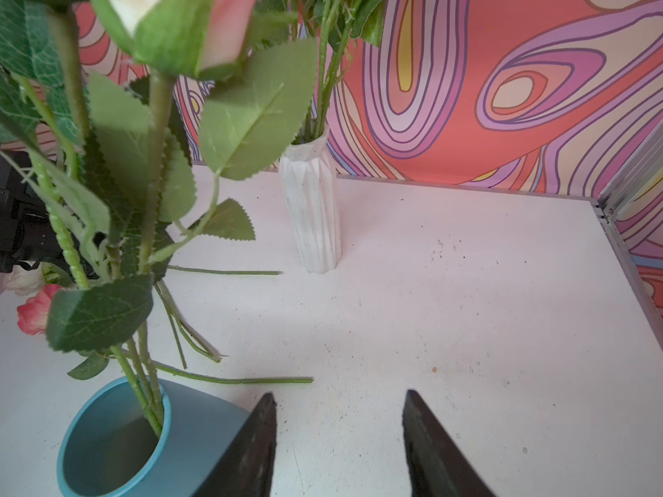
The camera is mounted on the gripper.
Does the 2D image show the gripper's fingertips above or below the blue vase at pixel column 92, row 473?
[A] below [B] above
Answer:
[B]
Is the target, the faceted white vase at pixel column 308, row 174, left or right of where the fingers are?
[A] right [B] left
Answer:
[B]
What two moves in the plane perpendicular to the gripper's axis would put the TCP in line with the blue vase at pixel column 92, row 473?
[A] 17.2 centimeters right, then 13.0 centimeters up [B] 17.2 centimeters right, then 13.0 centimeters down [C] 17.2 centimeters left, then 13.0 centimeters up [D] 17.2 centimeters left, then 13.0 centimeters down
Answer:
[D]
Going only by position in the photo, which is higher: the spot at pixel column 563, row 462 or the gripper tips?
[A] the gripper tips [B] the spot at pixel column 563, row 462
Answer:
[A]
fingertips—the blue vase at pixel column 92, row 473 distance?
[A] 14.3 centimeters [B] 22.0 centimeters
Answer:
[B]
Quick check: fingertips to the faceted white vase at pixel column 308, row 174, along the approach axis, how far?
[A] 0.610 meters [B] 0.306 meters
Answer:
[B]
